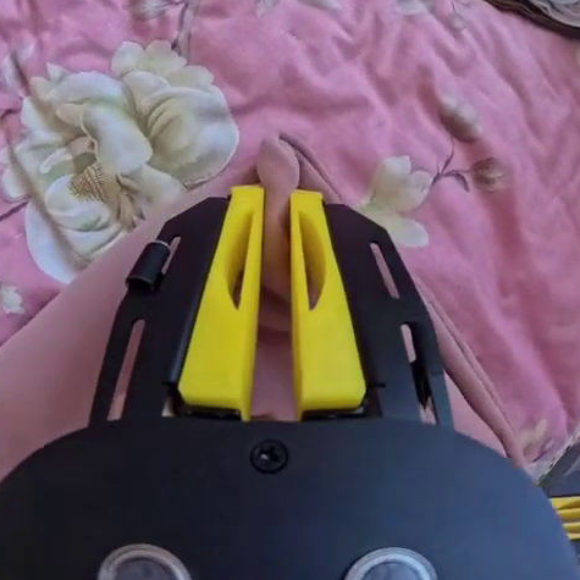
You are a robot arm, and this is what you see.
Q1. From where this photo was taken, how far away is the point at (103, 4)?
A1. Approx. 16.1cm

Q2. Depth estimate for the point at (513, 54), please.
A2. Approx. 20.2cm

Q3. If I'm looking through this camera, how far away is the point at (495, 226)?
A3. Approx. 20.6cm

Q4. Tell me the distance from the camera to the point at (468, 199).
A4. Approx. 20.2cm

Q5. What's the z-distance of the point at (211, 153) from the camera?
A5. Approx. 18.6cm

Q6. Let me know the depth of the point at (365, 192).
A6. Approx. 19.6cm

